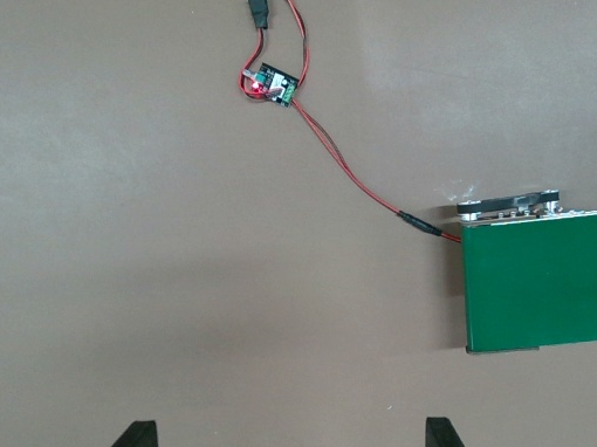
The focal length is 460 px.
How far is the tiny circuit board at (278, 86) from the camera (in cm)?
56.4
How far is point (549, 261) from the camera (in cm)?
50.4
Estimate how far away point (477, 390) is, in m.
0.61
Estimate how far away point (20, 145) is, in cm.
57.9
